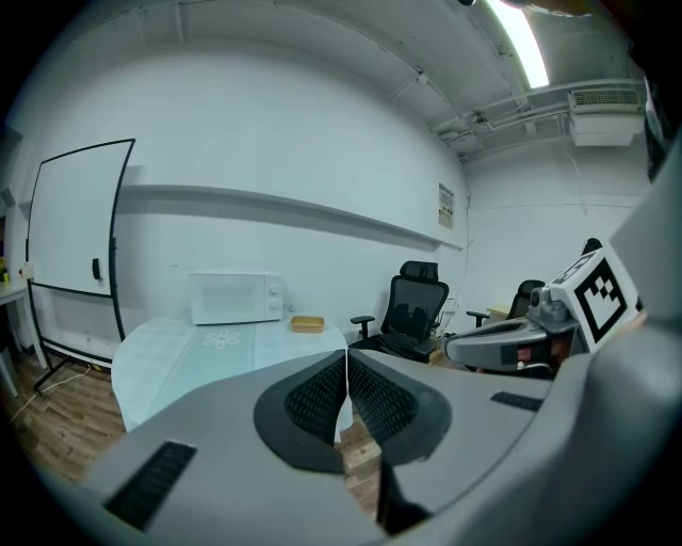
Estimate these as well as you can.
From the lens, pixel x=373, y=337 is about 4.3 feet away.
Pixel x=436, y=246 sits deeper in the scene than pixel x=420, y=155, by 1.5 feet.
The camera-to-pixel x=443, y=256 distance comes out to 6.6 feet.
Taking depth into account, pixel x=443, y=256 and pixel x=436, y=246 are 0.6 feet apart.
